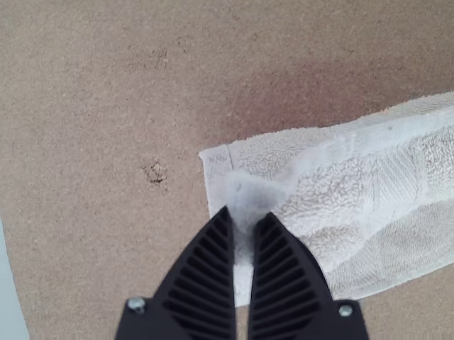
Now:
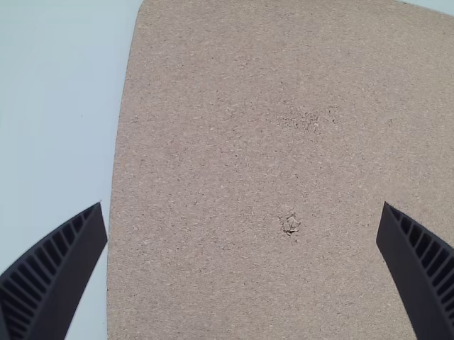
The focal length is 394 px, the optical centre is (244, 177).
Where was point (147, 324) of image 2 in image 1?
[51, 304]
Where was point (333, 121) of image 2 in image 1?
[185, 52]
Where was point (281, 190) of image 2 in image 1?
[139, 139]
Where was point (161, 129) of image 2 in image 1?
[23, 109]
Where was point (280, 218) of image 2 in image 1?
[144, 168]
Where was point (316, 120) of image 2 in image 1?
[165, 56]
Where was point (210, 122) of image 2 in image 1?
[62, 88]
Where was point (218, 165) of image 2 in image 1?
[74, 129]
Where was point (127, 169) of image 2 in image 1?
[3, 156]
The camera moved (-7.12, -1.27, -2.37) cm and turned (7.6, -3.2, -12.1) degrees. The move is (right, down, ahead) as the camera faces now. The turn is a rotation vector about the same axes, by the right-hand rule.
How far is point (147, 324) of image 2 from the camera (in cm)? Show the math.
In image 1: (51, 304)
Lens distortion: too large to triangulate
Depth by eye ≈ 24.1 cm
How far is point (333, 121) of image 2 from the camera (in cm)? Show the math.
In image 1: (185, 52)
Lens distortion: too large to triangulate
Depth by eye ≈ 26.1 cm
